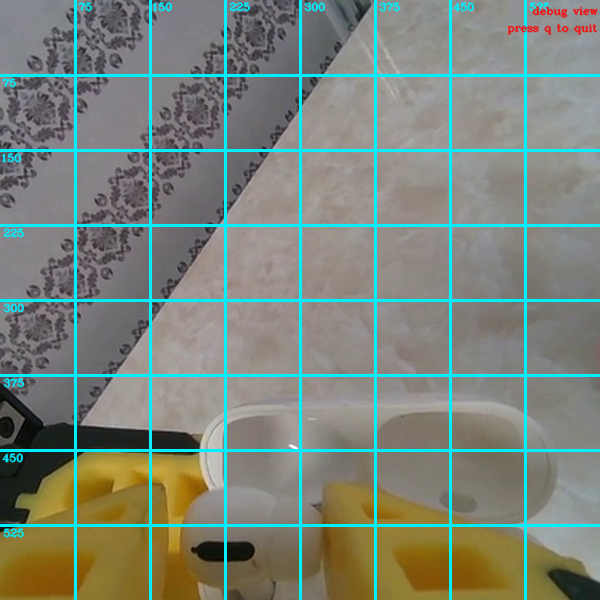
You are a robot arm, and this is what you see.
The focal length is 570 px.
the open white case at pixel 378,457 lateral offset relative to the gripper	Right by 23 millimetres
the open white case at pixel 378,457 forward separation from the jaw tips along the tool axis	6 millimetres
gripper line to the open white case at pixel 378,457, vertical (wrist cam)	Up by 6 millimetres
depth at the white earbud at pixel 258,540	82 millimetres
